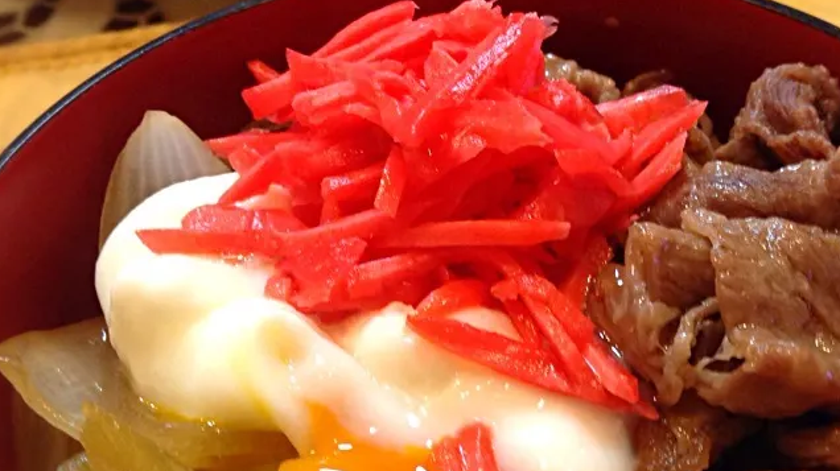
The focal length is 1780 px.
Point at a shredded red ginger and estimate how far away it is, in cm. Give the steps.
Position in the image: (444, 186)
Edge pixels: (210, 143), (626, 222)
Span in pixels = sqrt((626 - 210)^2 + (222 - 143)^2) = 423 px
Physical span: about 5.0 cm
Distance = focal length * physical span / span in pixels = 1780 * 5.0 / 423 = 21.0 cm
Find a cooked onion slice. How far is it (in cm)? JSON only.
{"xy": [110, 388], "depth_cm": 21.6}
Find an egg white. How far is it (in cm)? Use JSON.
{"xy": [345, 372], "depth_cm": 20.4}
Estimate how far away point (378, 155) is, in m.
0.211
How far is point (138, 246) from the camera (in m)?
0.217
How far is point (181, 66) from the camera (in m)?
0.239
